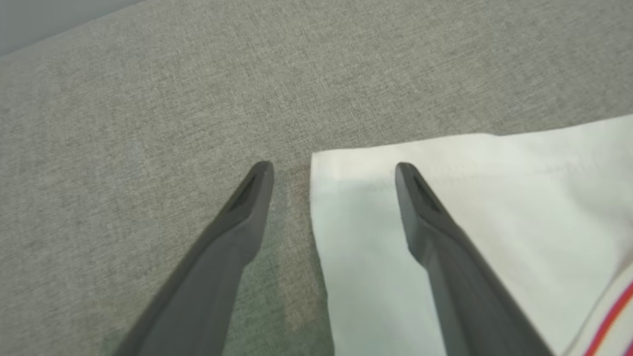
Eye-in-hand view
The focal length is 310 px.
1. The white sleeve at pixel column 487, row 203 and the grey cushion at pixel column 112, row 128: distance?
0.155 m
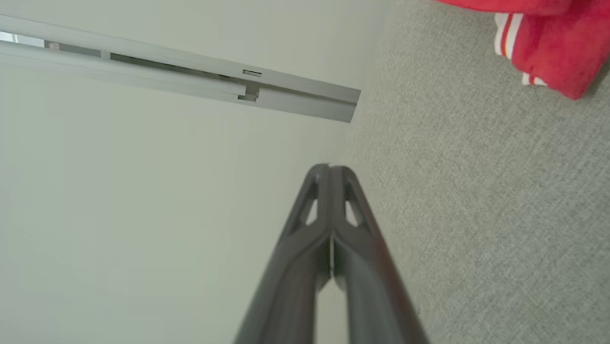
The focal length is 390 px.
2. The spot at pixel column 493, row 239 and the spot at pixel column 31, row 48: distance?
0.530 m
